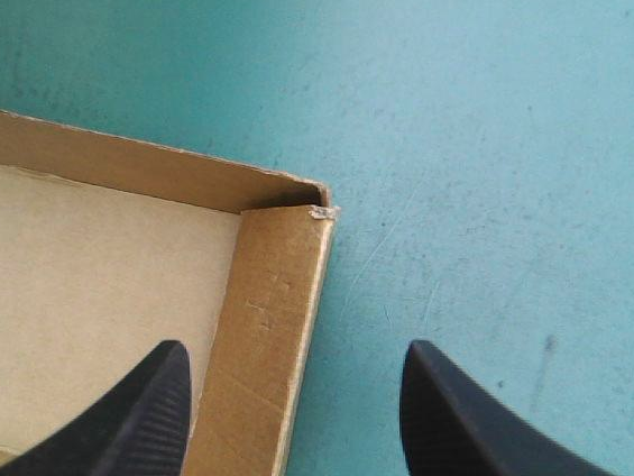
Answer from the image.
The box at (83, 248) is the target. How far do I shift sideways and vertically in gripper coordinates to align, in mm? left 133 mm, down 62 mm
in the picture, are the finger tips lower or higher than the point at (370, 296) lower
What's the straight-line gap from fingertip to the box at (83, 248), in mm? approx 273 mm
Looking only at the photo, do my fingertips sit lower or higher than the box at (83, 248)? lower
